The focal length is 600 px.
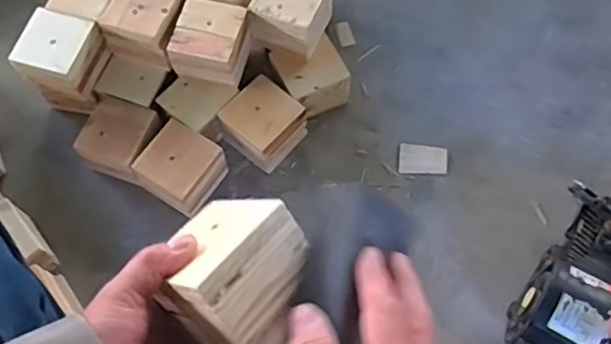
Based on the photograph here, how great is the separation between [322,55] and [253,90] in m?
0.116

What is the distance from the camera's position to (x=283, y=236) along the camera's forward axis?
0.408m

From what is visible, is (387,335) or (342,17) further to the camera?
(342,17)

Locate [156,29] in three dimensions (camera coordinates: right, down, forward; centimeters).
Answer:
(-20.9, -20.1, 84.8)

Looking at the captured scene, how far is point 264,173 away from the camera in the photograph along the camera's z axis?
913 mm

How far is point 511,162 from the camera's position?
90.8 centimetres

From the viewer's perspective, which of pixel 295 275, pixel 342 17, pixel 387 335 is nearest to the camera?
pixel 387 335

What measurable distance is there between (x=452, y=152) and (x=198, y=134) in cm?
38.3

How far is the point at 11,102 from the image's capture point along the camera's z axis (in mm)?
1068

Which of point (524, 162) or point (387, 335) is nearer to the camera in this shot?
point (387, 335)

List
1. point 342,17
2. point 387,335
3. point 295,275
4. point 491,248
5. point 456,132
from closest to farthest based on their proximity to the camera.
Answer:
point 387,335 < point 295,275 < point 491,248 < point 456,132 < point 342,17

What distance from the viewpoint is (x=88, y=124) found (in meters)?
0.872

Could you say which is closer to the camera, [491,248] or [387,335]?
[387,335]

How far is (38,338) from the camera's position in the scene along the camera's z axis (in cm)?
35.9

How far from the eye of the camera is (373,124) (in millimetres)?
945

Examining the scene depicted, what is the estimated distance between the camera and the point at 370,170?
0.909 meters

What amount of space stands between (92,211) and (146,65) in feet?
0.771

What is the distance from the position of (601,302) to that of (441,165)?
30.2 centimetres

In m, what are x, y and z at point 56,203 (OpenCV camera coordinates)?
(-0.377, 0.047, 0.913)

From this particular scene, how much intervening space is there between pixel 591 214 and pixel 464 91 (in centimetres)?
27.4

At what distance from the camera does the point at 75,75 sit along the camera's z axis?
0.854 metres

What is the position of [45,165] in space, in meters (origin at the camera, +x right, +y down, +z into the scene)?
(-0.400, -0.010, 0.927)

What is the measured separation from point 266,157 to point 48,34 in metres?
0.357
